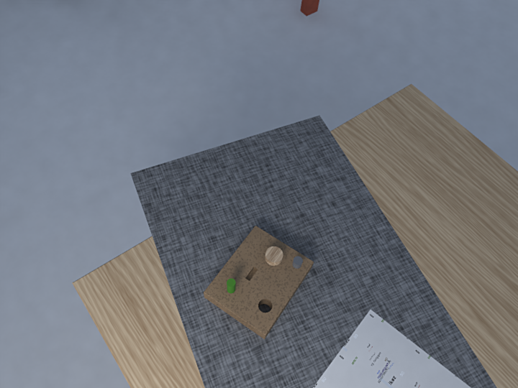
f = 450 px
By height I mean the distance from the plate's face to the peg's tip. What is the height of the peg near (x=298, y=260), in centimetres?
roughly 1.4 cm

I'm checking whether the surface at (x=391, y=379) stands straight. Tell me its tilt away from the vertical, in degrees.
roughly 90 degrees

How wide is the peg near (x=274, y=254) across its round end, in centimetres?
roughly 2.6 cm

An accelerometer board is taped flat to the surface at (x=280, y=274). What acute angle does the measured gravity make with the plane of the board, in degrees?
roughly 90 degrees

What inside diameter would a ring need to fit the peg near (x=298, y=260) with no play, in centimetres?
roughly 1.4 cm

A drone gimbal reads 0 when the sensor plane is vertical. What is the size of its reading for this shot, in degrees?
roughly 58 degrees

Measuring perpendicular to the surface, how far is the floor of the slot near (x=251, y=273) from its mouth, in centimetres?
roughly 0.7 cm

